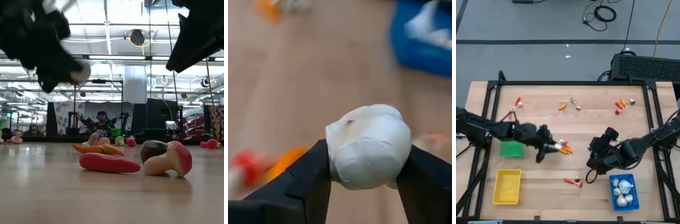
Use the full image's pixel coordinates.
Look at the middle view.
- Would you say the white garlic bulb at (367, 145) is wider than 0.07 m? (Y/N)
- N.
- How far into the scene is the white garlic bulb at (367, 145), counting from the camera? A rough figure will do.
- 0.08 m.
